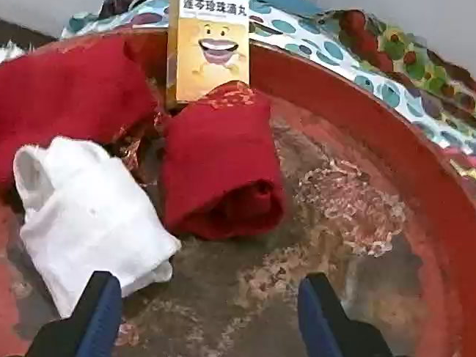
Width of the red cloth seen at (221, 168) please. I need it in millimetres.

60

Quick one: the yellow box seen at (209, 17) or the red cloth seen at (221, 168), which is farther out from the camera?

yellow box

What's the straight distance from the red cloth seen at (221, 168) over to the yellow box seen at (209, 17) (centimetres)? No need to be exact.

12

